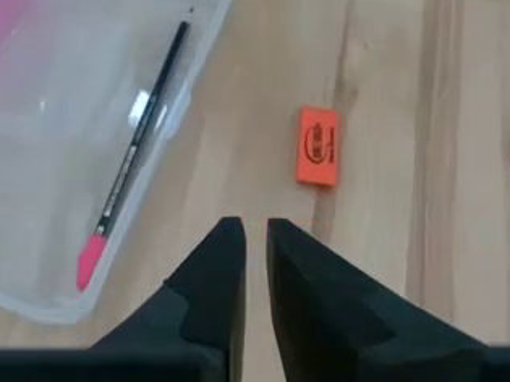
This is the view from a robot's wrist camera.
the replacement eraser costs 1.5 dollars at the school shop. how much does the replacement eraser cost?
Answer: it costs 1.5 dollars.
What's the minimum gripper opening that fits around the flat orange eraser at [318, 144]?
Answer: 2.2 cm.
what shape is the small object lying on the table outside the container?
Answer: it's a small rectangular block.
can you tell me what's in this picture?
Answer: a dark gripper is over a wooden surface with a small orange block on it, next to a clear plastic container holding a dark pencil with a pink end.
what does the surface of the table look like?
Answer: it's pale wood with darker brownish grain streaks running along it.
